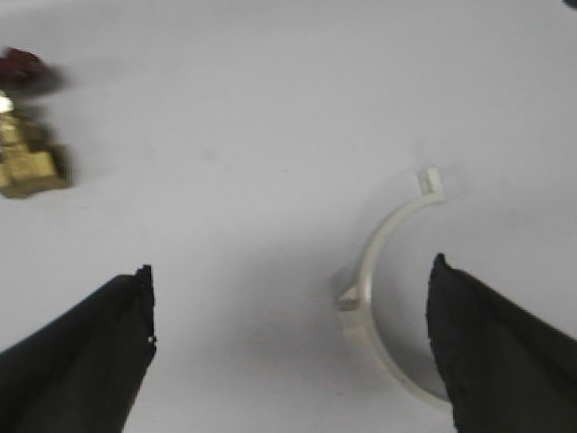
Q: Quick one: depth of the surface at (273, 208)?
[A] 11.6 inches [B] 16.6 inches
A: A
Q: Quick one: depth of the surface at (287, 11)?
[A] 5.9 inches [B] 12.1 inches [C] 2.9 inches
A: B
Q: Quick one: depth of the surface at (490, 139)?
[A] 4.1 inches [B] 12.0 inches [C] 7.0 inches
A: B
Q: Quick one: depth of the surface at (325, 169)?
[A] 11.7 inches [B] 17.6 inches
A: A
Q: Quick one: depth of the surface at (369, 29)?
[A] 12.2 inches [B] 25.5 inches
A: A
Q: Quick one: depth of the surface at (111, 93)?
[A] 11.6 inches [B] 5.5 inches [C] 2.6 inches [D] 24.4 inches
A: A
